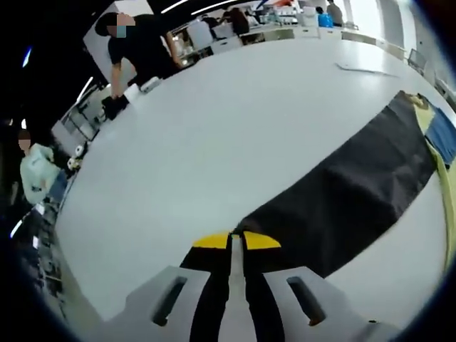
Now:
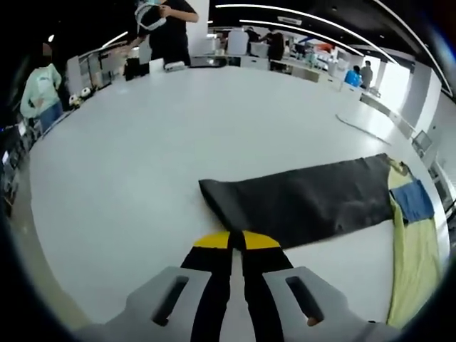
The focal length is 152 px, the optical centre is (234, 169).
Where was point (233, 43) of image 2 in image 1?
[196, 36]
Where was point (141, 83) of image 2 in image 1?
[126, 115]
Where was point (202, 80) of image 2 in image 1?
[182, 86]
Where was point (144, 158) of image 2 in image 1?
[156, 201]
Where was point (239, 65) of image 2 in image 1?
[211, 53]
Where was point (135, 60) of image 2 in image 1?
[109, 98]
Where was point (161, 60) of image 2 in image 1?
[134, 85]
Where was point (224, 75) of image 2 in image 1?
[201, 71]
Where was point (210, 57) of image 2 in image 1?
[182, 58]
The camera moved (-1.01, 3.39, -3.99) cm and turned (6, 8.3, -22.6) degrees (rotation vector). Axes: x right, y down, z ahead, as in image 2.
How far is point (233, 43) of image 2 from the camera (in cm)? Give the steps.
In image 1: (196, 36)
Lens distortion: too large to triangulate
Depth by eye ≈ 167.6 cm
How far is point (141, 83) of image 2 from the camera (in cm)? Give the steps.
In image 1: (126, 115)
Lens distortion: too large to triangulate
Depth by eye ≈ 62.7 cm
